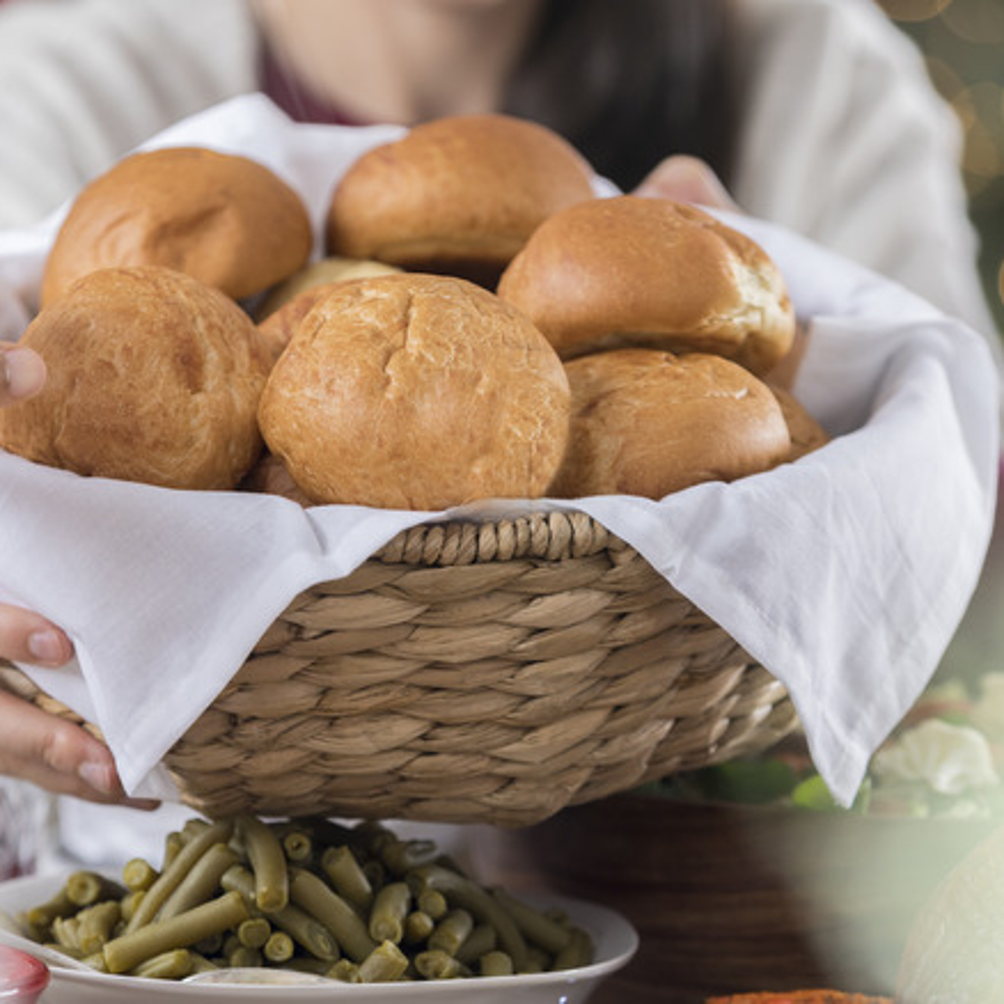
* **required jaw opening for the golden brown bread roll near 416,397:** 3.5 inches
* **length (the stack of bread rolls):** 9.3 inches
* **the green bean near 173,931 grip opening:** 0.4 inches
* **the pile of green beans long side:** 6.9 inches
